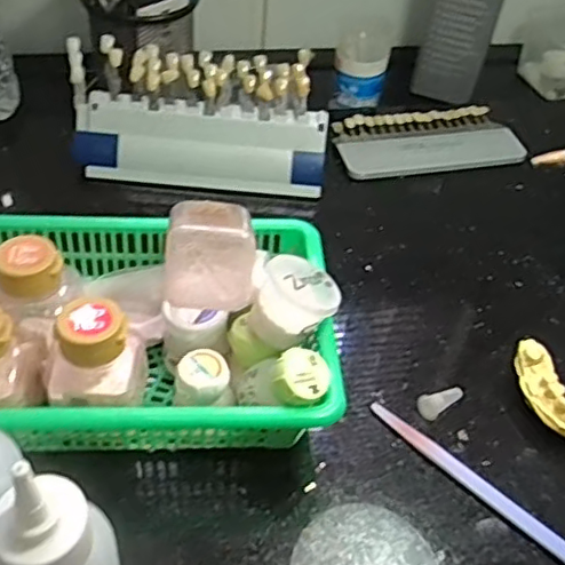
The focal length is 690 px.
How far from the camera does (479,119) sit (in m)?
0.569

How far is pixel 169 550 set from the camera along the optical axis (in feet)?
1.032

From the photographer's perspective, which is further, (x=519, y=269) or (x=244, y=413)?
(x=519, y=269)

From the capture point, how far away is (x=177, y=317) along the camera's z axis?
1.106ft

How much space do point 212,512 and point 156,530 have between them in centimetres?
2.7

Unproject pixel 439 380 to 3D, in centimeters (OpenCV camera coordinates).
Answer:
(8.8, 5.5, 38.8)

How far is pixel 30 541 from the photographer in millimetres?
189

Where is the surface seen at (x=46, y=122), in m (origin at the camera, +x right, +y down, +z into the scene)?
(-0.202, -0.136, 0.582)

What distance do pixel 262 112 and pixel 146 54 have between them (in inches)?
3.48

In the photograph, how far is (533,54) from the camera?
0.655m

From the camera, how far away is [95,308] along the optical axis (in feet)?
1.006

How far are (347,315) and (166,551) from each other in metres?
0.175

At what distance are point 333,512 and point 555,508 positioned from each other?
0.110 meters

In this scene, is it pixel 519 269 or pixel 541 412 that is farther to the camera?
pixel 519 269

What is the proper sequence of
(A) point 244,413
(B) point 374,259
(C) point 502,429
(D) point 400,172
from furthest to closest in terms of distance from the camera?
(D) point 400,172 > (B) point 374,259 > (C) point 502,429 > (A) point 244,413

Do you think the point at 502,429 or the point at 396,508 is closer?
the point at 396,508

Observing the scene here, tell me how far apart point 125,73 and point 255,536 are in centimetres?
31.7

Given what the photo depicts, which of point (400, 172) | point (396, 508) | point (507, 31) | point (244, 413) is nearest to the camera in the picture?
point (244, 413)

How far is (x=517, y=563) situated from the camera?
32.5 cm

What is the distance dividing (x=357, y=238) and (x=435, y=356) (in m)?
0.105

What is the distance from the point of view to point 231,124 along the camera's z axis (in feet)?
1.568

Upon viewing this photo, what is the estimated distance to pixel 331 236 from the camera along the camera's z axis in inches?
18.34

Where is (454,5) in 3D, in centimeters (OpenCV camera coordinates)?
(14.0, -22.6, 55.9)
